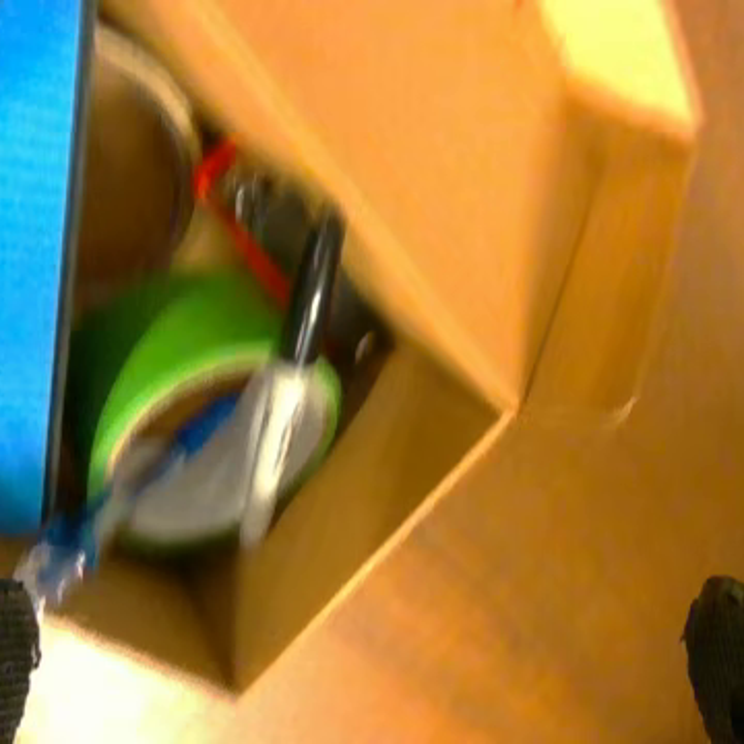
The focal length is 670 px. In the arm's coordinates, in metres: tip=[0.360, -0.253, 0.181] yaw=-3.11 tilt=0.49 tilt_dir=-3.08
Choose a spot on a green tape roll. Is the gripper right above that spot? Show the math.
Green tape roll: at (168, 350)
Where the gripper would land: (152, 307)
Error right in the image ≈ 0.001 m
Error up in the image ≈ -0.008 m
Image right, in the arm's axes = (cos(yaw), sin(yaw)) = (cos(-3.11), sin(-3.11)) = (-1.000, -0.032)
Image up, in the arm's axes = (-sin(yaw), cos(yaw)) = (0.032, -1.000)
Move = error right × image right + error up × image up = 0.001 × (-1.000, -0.032) + (-0.008) × (0.032, -1.000) = (-0.001, 0.008) m
New position = tip + move = (0.360, -0.253) + (-0.001, 0.008) = (0.359, -0.245) m
Length of the move = √((-0.001)² + 0.008²) = 0.008 m
Lined up (within 0.02 m)? 0.008 < 0.02, so yes
